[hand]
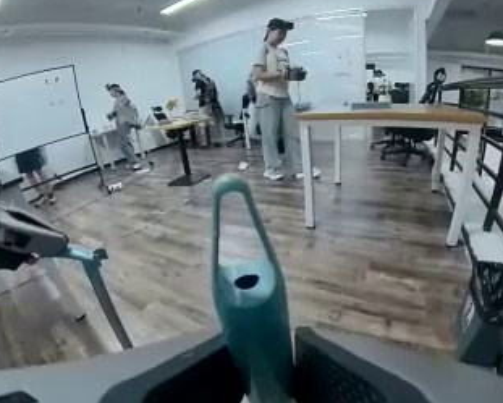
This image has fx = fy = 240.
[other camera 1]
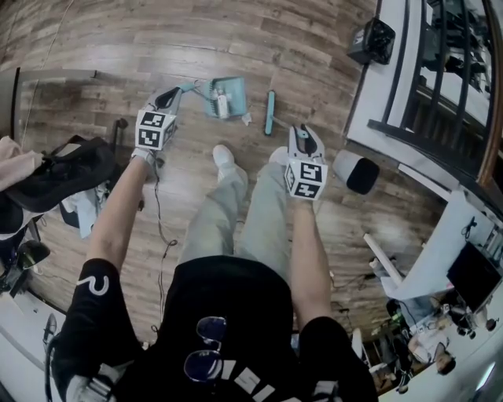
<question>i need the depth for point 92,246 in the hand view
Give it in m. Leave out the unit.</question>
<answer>1.80</answer>
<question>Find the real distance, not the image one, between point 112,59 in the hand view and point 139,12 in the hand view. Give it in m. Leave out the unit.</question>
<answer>1.15</answer>
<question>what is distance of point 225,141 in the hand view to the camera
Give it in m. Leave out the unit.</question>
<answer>5.37</answer>
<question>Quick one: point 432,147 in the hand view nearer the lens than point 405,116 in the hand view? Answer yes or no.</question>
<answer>No</answer>
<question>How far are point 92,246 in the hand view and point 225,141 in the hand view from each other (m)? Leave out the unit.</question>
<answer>4.01</answer>
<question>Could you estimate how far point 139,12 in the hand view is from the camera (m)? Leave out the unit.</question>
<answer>4.27</answer>
